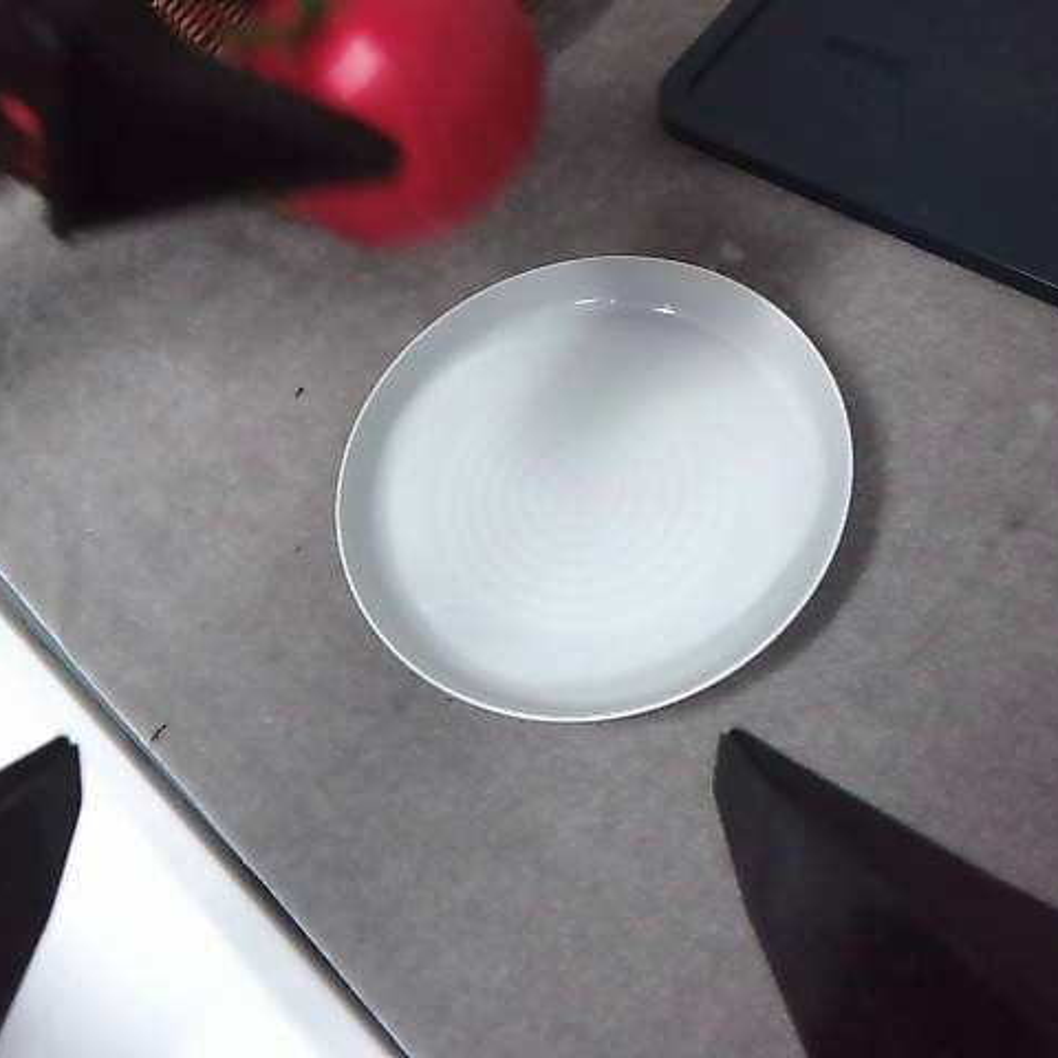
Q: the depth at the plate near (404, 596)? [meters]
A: 0.379 meters or so.
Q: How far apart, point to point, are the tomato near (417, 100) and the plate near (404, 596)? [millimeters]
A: The distance is about 192 millimeters.
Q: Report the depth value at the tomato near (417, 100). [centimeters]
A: Roughly 23.6 centimeters from the viewpoint.
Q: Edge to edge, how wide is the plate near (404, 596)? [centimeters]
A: I'd estimate 18.6 centimeters.
